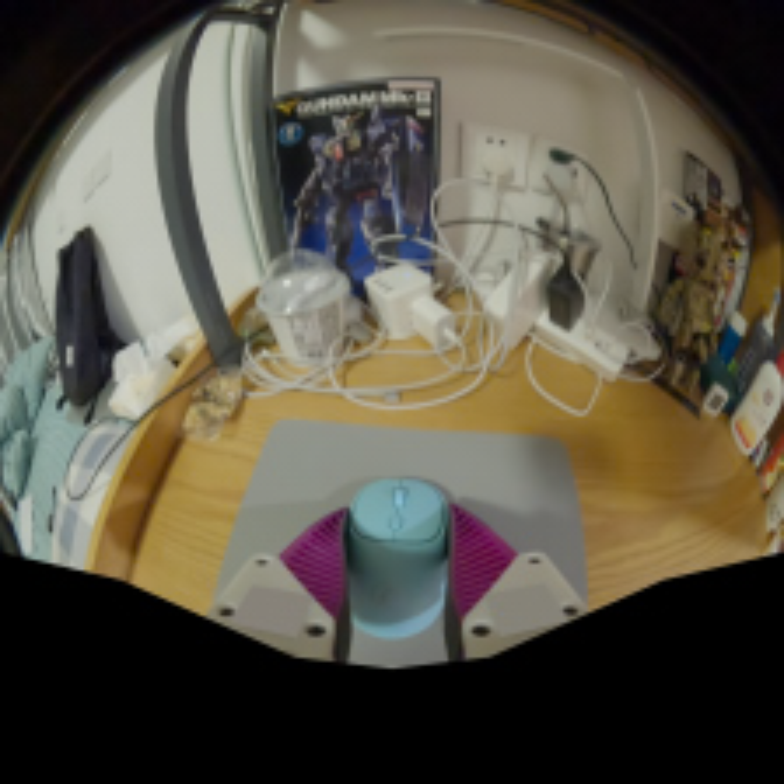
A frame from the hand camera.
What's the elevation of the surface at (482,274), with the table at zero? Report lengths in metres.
0.026 meters
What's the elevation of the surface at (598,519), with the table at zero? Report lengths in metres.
0.000 meters
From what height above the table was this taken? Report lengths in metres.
0.213 meters
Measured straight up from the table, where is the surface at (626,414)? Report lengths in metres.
0.000 meters
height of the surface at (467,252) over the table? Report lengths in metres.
0.055 meters
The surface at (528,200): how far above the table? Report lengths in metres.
0.148 meters
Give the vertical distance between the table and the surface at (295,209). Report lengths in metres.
0.141 meters
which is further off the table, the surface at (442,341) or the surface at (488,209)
The surface at (488,209)
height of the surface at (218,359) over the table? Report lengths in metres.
0.029 meters
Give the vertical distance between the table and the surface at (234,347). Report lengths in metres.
0.032 meters
